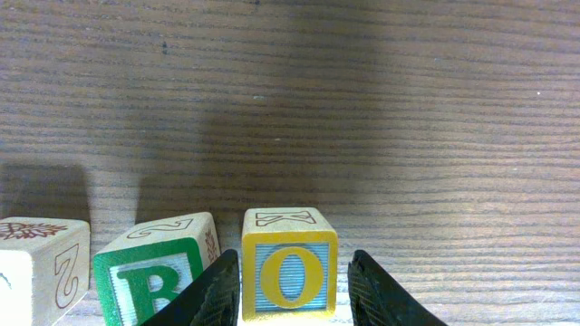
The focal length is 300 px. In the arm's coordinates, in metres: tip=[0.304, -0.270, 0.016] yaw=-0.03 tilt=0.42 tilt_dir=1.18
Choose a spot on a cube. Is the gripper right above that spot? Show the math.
Cube: at (151, 262)
Spot straight below the gripper: (289, 267)
Offset right in the picture ≈ -0.040 m
Offset up in the picture ≈ 0.007 m
Picture right, in the arm's axes = (cos(yaw), sin(yaw)) = (cos(-0.03), sin(-0.03)) = (1.000, -0.030)
Picture up, in the arm's axes = (-sin(yaw), cos(yaw)) = (0.030, 1.000)
Move = offset right × picture right + offset up × picture up = -0.040 × (1.000, -0.030) + 0.007 × (0.030, 1.000) = (-0.040, 0.008) m
New position = tip + move = (0.304, -0.270) + (-0.040, 0.008) = (0.264, -0.262) m
Distance to move = √((-0.040)² + 0.008²) = 0.041 m
Lined up (within 0.02 m)? 0.041 ≥ 0.02, so no
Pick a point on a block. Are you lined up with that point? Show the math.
Block: at (288, 235)
Spot straight below the gripper: (289, 267)
Offset right in the picture ≈ -0.001 m
Offset up in the picture ≈ 0.015 m
Picture right, in the arm's axes = (cos(yaw), sin(yaw)) = (cos(-0.03), sin(-0.03)) = (1.000, -0.030)
Picture up, in the arm's axes = (-sin(yaw), cos(yaw)) = (0.030, 1.000)
Move = offset right × picture right + offset up × picture up = -0.001 × (1.000, -0.030) + 0.015 × (0.030, 1.000) = (-0.001, 0.015) m
New position = tip + move = (0.304, -0.270) + (-0.001, 0.015) = (0.303, -0.255) m
Distance to move = √((-0.001)² + 0.015²) = 0.015 m
Lined up (within 0.02 m)? 0.015 < 0.02, so yes
